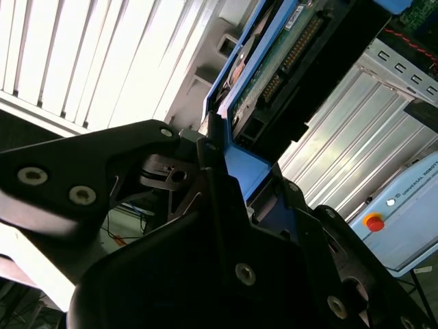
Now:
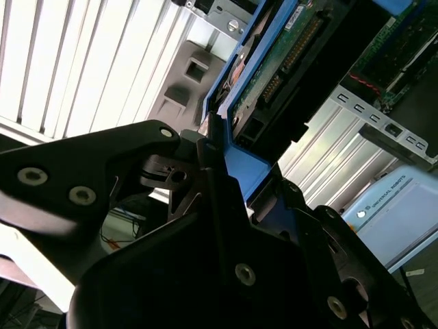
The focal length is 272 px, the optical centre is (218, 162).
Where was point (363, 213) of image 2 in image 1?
[392, 201]
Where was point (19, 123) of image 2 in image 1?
[40, 106]
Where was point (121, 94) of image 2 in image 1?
[147, 76]
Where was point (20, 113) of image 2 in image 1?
[40, 97]
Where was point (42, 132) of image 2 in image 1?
[62, 116]
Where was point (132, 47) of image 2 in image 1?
[161, 25]
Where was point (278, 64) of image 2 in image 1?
moved
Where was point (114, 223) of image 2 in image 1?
[121, 219]
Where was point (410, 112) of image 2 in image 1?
out of view
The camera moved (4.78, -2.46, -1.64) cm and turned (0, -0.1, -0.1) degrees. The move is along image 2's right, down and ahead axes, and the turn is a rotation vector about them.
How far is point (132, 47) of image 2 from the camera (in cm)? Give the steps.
Match in image 1: (161, 25)
Lens distortion: small
Corrected for the turn = (161, 25) rotated by (0, 0.1, 0.1) degrees = (162, 25)
Shift in x = 162 - 132 = 30 px
Pixels from centre = 162 - 218 = -56 px
Depth = (focal length * move right - pixels from centre * move ahead) / shift = (272 * 4.78 - (-56) * (-1.64)) / 30 = (1300.16 - 91.84) / 30 = 1208.32 / 30 = 40.3 cm
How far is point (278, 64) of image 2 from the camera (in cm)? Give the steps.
Match in image 1: it moved, so can't triangulate
Depth: about 12.1 cm
